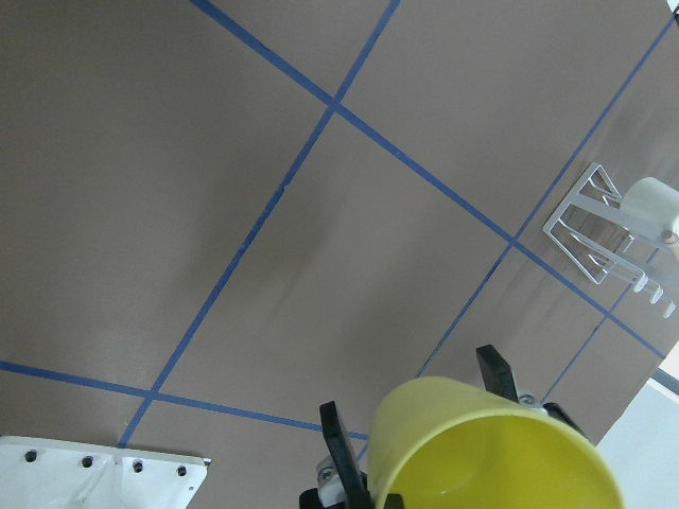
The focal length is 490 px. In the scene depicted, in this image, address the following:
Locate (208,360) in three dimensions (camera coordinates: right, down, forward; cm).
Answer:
(-15.9, 12.4, 59.8)

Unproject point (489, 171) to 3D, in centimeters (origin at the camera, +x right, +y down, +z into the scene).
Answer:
(20.6, -11.9, 68.0)

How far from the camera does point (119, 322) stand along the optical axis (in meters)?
0.523

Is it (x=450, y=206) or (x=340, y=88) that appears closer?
(x=340, y=88)

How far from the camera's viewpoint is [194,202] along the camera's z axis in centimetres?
50.5

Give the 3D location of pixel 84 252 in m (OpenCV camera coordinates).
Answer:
(-0.247, -0.004, 0.476)

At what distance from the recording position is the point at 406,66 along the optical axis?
1.806ft

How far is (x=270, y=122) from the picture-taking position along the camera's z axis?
506 millimetres

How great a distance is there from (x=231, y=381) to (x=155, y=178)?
0.925ft

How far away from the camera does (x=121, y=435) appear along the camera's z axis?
58.6 centimetres

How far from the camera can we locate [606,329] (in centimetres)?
103.8

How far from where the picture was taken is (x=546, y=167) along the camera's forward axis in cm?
73.0

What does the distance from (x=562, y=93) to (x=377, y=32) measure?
1.036 ft

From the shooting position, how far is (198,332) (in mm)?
575

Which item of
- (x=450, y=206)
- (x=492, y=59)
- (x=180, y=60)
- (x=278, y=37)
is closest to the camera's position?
(x=180, y=60)

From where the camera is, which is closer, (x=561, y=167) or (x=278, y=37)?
(x=278, y=37)

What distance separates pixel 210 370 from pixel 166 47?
0.368 meters

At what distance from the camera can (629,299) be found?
1030mm

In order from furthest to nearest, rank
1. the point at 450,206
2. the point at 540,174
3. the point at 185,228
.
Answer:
1. the point at 540,174
2. the point at 450,206
3. the point at 185,228

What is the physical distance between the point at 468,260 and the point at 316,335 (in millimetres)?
257

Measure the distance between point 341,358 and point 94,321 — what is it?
1.082ft

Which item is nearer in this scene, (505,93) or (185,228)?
(185,228)

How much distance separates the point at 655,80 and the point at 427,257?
0.462 meters
